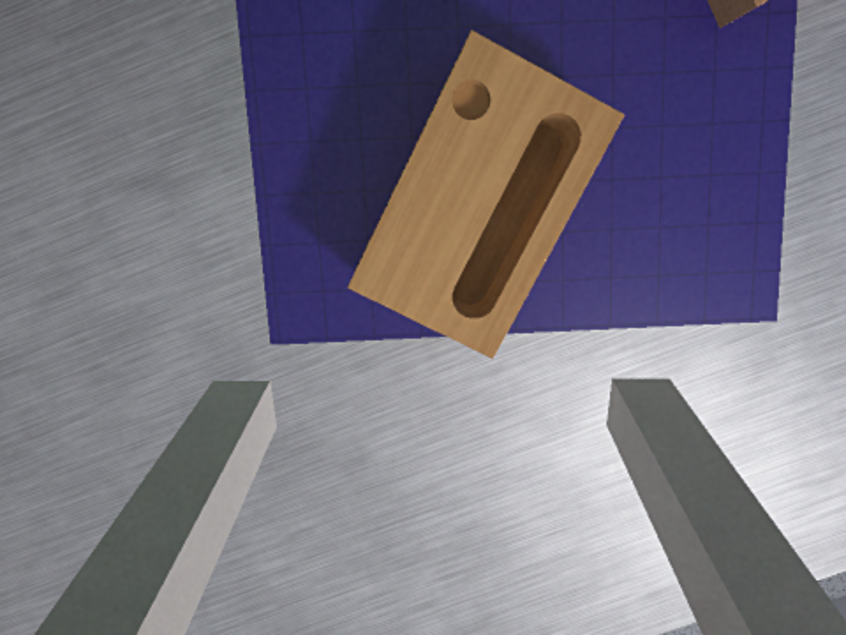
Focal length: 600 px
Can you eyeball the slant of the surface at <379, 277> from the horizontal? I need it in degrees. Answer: 0
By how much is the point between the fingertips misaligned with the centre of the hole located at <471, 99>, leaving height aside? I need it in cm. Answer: 11.0
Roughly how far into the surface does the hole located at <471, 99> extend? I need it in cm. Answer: 1.4
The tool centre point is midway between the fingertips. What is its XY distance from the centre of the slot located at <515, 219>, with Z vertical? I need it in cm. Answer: 6.3
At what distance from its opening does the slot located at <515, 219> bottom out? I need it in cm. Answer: 6.1
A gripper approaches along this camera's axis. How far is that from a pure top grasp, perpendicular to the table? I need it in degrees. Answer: 11
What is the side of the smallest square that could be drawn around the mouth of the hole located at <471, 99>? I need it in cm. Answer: 2.5
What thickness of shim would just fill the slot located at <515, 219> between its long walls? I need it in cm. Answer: 3.1
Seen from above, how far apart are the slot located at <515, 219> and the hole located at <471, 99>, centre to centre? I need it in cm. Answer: 8.3
